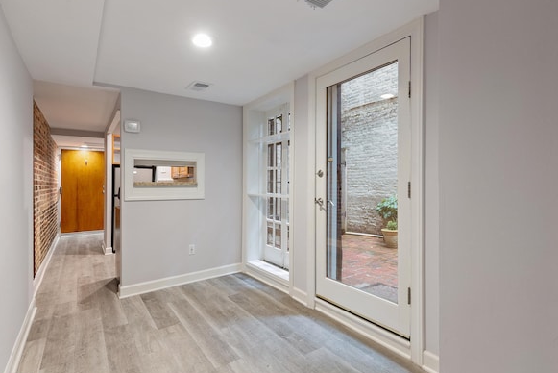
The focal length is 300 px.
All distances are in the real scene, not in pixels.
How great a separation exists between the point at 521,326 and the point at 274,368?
4.54ft

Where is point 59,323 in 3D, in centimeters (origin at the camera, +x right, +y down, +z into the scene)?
(-192, 119, 255)

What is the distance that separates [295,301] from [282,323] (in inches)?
19.7

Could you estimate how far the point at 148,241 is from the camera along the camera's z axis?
3.37 metres

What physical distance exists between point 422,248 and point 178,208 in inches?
106

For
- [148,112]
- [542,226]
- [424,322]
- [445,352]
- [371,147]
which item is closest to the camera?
[542,226]

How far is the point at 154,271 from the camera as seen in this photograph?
134 inches

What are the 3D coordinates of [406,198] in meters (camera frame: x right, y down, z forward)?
(0.88, 0.08, 2.09)

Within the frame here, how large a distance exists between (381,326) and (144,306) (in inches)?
87.9

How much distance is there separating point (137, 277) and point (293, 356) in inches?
81.7

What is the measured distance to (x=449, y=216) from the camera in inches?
61.2

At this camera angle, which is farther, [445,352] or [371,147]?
[371,147]

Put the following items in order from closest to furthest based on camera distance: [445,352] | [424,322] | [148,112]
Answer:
[445,352]
[424,322]
[148,112]

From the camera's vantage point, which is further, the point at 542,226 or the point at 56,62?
the point at 56,62

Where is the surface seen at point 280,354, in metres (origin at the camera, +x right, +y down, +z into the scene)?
(0.01, 1.19, 2.10)

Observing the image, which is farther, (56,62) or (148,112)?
(148,112)

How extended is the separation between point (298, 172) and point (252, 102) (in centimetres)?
132

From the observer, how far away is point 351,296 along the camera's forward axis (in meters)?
2.51

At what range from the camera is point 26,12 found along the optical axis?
1.75 meters

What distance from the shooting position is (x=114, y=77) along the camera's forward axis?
2940 mm

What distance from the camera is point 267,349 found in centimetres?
216

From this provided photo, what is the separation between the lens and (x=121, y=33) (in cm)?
211

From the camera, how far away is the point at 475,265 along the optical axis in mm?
1456
